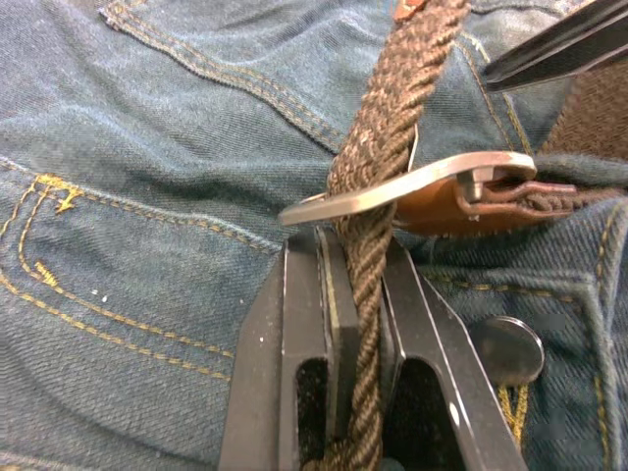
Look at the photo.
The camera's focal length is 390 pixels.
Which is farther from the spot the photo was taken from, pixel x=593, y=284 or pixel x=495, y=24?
Pixel x=495, y=24
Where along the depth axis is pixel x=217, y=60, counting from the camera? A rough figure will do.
0.17m
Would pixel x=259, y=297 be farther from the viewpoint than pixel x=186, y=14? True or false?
False
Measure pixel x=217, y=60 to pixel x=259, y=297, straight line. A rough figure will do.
0.14m
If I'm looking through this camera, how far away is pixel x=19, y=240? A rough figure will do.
0.11m
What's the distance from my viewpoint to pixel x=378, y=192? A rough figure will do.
0.06m
